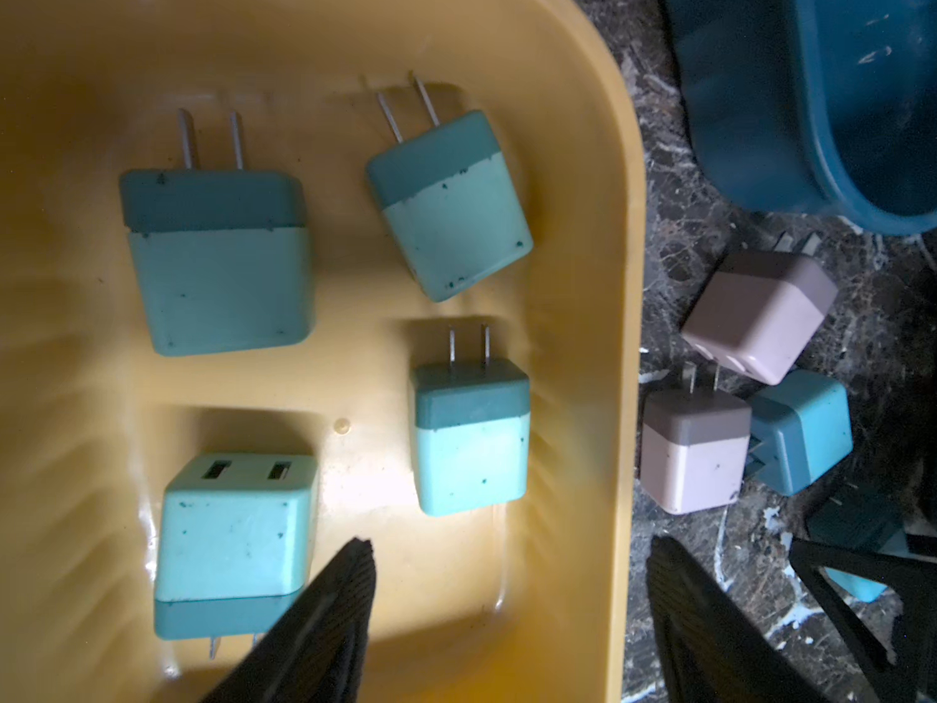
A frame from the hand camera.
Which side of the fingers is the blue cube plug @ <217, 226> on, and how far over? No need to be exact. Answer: It's 8 cm to the left.
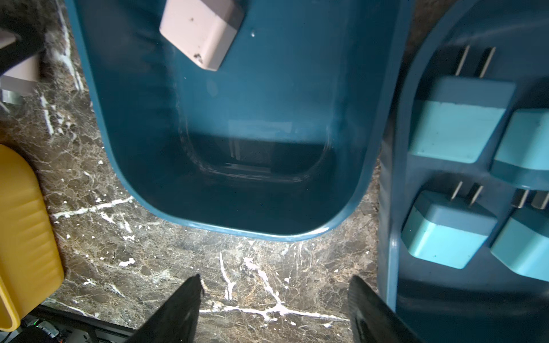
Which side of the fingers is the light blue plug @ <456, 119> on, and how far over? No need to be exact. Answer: It's 11 cm to the right.
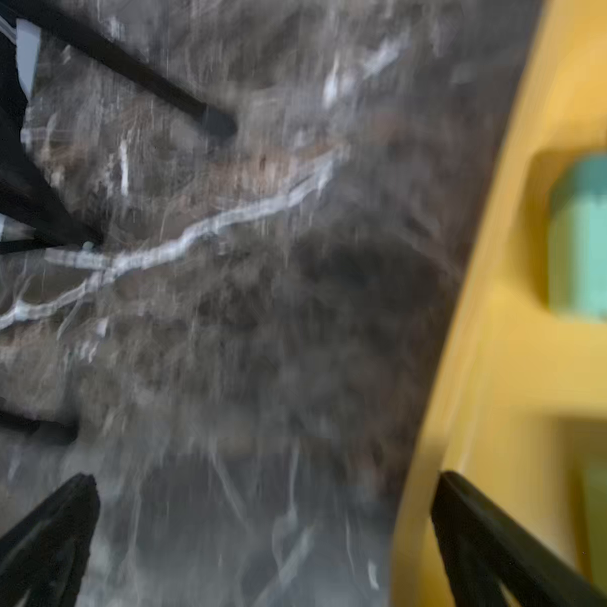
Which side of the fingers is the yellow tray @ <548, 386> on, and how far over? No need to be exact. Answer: It's 10 cm to the right.
